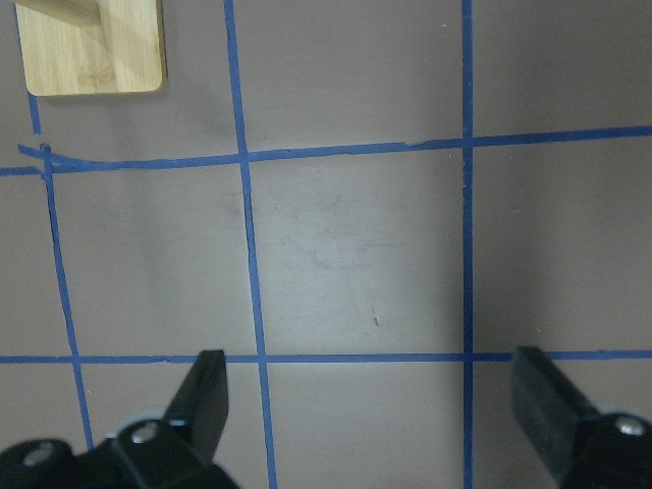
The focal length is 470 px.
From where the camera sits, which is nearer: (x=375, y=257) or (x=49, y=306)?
(x=375, y=257)

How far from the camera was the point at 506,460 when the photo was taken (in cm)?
52.7

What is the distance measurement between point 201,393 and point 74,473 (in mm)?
31

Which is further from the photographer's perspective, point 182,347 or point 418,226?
point 182,347

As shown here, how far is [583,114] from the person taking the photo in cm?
47.3

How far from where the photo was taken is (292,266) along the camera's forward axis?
52.4 cm

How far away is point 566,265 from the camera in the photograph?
49.5cm

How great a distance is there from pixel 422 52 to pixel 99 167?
374mm

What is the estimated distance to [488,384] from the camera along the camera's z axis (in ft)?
1.70

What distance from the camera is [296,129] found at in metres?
0.50

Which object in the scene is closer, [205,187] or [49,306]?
[205,187]

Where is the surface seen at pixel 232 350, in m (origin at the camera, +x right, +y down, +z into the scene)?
(-0.113, 0.124, 0.545)

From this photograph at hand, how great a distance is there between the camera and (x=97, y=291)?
1.814ft

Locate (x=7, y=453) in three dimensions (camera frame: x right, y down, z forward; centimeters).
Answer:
(-6.5, 4.2, 9.4)

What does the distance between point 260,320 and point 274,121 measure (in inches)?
8.70

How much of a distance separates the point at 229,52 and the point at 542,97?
325mm

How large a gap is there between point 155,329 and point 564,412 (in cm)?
51.6

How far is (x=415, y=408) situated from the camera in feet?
1.74

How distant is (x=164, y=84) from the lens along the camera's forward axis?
0.51m

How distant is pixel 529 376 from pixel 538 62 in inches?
16.99

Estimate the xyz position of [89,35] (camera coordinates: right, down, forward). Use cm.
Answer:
(-25.6, -22.1, 49.7)
